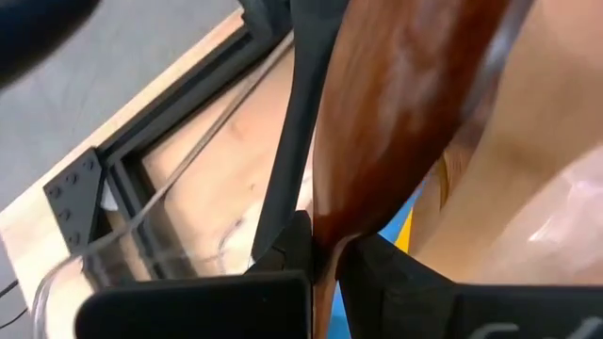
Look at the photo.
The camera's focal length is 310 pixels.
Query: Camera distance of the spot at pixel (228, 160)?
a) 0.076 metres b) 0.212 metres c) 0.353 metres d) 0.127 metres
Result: b) 0.212 metres
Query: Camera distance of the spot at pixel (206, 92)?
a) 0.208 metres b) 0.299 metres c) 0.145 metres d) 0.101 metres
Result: a) 0.208 metres
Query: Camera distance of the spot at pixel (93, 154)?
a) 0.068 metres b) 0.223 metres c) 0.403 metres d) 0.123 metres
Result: b) 0.223 metres
